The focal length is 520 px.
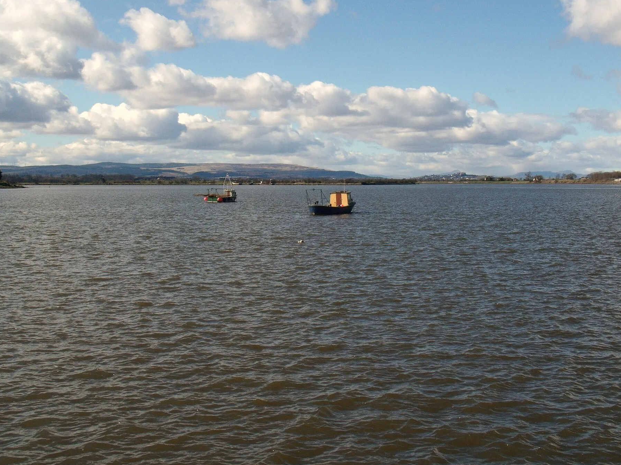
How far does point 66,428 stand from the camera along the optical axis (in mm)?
11710

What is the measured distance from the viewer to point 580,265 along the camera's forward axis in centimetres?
3181

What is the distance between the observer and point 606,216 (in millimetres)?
70845

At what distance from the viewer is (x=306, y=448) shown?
1105 cm

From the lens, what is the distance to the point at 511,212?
7998 cm

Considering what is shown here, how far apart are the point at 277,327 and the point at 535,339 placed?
28.9 ft

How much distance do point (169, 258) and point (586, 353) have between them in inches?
989

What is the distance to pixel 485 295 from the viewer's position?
23868 mm

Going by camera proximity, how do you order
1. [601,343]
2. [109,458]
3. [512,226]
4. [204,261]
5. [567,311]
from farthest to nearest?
1. [512,226]
2. [204,261]
3. [567,311]
4. [601,343]
5. [109,458]

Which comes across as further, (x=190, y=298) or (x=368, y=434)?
(x=190, y=298)

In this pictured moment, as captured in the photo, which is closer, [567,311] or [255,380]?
[255,380]

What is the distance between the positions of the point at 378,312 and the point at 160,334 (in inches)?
330

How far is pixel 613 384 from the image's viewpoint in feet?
46.8

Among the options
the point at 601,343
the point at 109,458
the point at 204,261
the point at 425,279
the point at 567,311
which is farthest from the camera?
the point at 204,261

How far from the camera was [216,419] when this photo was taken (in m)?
12.1

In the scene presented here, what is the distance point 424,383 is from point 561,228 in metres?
47.1

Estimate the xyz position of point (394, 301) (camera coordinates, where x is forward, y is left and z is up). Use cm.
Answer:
(2270, -363, -299)

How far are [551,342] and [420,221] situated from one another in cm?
4686

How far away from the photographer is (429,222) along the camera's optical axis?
203 feet

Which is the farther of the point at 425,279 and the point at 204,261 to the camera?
the point at 204,261

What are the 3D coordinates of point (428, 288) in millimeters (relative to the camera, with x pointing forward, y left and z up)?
(25155, -5654, -2696)

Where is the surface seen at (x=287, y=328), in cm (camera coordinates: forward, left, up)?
(1879, 83, -343)

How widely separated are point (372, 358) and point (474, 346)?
3.58m
